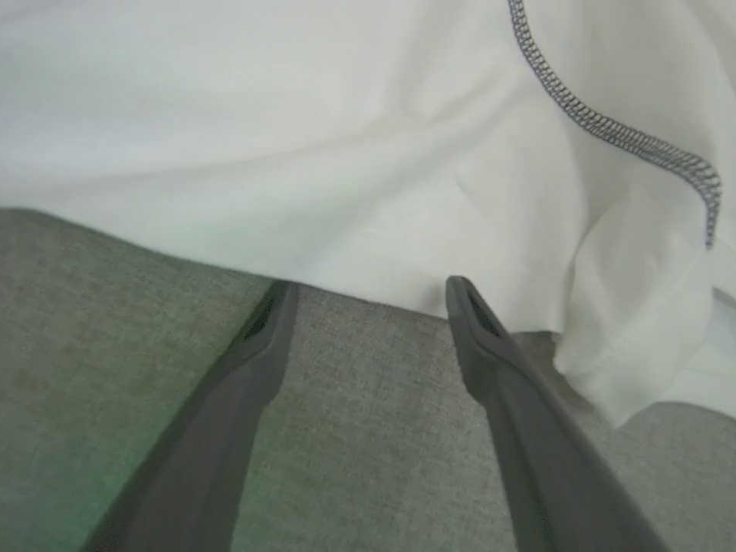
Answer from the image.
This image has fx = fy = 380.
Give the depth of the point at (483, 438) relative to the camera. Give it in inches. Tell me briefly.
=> Roughly 4.4 in from the viewpoint.
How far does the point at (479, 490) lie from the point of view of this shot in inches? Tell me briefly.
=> Maybe 4.3 in.
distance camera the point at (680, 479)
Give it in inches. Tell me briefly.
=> Maybe 5.3 in.
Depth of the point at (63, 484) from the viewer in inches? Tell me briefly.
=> Its depth is about 3.1 in.
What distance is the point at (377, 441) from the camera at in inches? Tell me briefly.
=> 4.0 in or so.
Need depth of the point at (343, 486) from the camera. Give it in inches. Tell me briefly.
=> 3.8 in from the camera.
